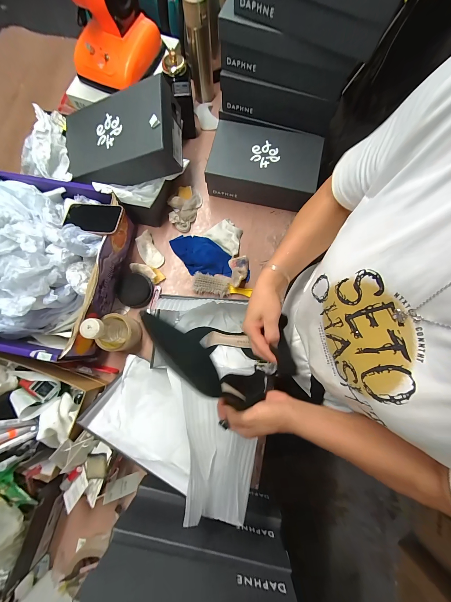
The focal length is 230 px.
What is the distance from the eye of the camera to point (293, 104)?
0.59 metres

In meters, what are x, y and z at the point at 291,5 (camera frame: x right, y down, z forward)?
(0.121, -0.541, 0.426)

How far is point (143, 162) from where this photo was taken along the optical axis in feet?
1.83

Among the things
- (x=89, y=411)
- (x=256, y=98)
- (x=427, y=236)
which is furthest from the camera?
(x=256, y=98)

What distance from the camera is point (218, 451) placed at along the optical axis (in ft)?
1.54

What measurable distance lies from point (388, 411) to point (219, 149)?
678mm

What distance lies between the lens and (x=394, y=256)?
0.21m

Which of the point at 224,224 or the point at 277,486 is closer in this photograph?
the point at 224,224

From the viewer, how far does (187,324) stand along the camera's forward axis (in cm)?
59.2

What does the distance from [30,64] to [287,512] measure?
202.5 cm

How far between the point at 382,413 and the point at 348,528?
4.507 ft

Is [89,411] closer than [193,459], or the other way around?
[193,459]

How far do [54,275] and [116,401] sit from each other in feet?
1.02

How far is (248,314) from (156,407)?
1.090 feet

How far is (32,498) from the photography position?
450 millimetres

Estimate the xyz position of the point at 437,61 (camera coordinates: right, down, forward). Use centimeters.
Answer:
(61.0, -68.9, 66.8)

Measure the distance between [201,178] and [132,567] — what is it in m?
0.86

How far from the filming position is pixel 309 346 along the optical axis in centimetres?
37.0

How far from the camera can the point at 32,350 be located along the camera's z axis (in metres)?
0.48

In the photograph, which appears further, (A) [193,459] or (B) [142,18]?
(B) [142,18]

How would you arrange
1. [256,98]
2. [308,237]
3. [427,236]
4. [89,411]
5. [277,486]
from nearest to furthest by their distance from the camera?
[427,236], [308,237], [89,411], [256,98], [277,486]

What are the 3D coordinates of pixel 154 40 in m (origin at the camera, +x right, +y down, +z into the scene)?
(-0.206, -0.755, 0.674)

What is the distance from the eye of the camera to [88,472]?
49.7 cm
